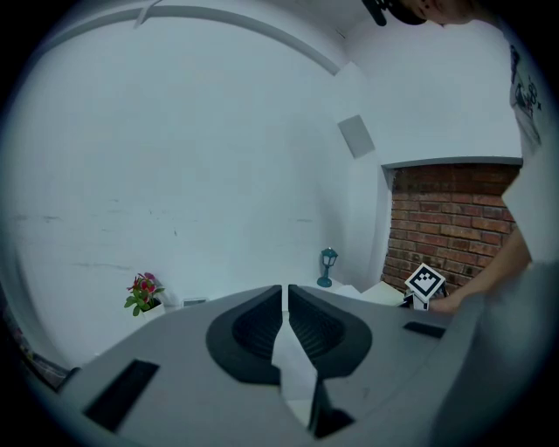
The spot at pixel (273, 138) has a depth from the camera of 46.7 centimetres.
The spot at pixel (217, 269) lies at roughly 40.5 centimetres from the camera.
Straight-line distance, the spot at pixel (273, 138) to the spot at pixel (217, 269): 52.9 centimetres.
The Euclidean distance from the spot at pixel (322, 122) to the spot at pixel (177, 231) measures 81.4 centimetres.
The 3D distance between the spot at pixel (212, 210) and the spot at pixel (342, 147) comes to 76.5 centimetres.
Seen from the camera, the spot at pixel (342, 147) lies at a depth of 67.7 centimetres.
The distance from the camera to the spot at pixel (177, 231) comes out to 33.9 centimetres.
